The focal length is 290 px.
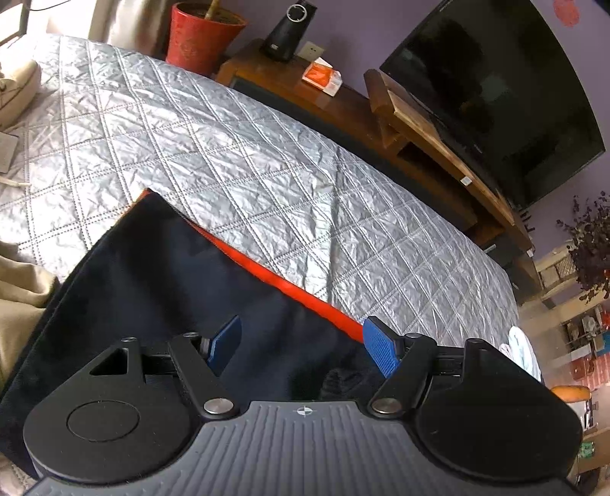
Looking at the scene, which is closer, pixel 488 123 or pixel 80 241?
pixel 80 241

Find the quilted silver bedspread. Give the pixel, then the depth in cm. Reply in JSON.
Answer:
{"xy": [236, 160], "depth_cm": 31.6}

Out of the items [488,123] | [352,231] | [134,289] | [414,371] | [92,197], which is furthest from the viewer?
[488,123]

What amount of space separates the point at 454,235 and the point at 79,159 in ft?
2.081

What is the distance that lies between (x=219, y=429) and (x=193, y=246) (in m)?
0.191

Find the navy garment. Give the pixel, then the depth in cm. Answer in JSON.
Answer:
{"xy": [171, 289], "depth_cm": 19.9}

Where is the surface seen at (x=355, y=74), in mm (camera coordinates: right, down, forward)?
(224, -795, 1059)

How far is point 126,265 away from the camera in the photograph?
0.591 ft

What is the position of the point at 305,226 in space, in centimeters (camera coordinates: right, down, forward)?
(0.1, -3.3, 32.3)

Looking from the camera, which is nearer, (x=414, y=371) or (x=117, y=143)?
(x=414, y=371)

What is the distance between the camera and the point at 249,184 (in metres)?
0.310

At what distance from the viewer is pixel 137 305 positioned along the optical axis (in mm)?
177

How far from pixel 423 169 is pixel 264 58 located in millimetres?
700

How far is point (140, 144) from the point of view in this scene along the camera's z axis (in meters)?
0.255

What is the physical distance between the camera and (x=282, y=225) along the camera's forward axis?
0.306 metres

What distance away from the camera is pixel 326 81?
84.8 cm

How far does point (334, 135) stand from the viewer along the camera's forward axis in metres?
0.856

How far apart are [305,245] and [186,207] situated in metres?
0.131

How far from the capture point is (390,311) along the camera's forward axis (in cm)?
33.3
